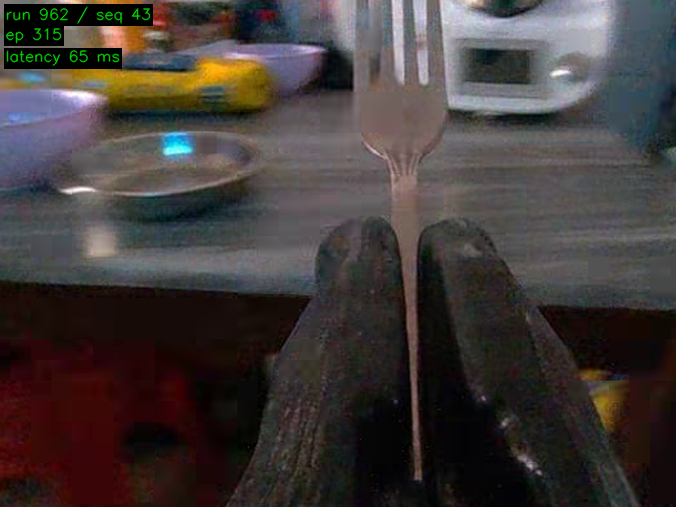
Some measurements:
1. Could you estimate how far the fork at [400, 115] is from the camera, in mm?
Around 118 mm
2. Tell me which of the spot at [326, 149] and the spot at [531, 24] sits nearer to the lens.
The spot at [326, 149]
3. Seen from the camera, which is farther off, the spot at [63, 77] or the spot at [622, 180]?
The spot at [63, 77]
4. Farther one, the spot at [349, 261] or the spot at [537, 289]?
The spot at [537, 289]
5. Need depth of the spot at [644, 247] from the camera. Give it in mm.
Around 345 mm
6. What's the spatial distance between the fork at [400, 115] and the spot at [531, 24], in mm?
Around 630 mm
